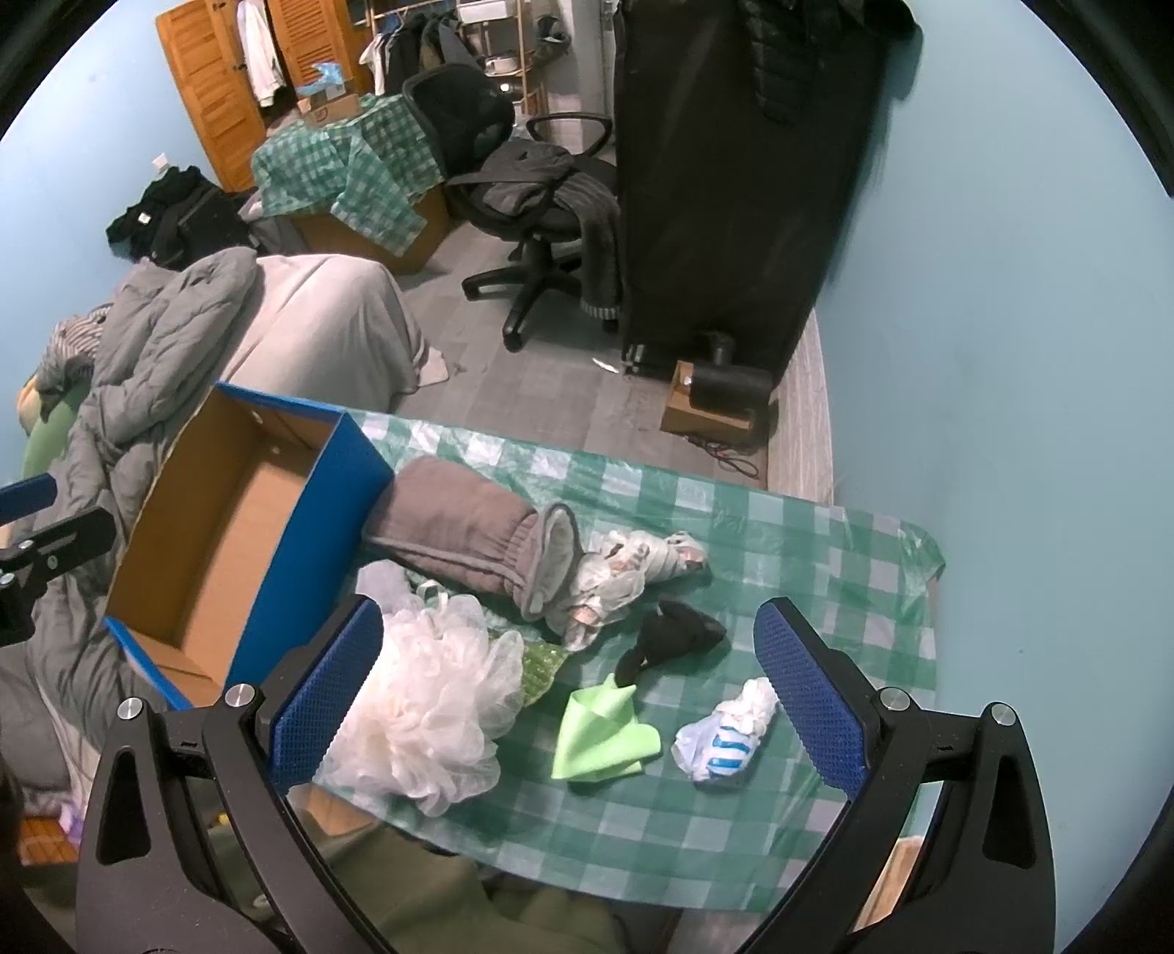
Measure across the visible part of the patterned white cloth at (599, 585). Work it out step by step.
True size: about 13.0 cm
Opposite edges: (546, 622), (676, 533)
Size in the image = sqrt((676 - 546)^2 + (622 - 533)^2) = 158 px
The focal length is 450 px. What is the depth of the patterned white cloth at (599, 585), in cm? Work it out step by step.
Depth = focal length * true size / size in the image = 450 * 13.0 / 158 = 37.0 cm
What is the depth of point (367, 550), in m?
0.408
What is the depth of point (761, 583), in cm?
37.2
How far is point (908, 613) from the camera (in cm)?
33.6
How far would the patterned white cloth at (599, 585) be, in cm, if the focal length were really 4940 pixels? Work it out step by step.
Depth = focal length * true size / size in the image = 4940 * 13.0 / 158 = 406.5 cm
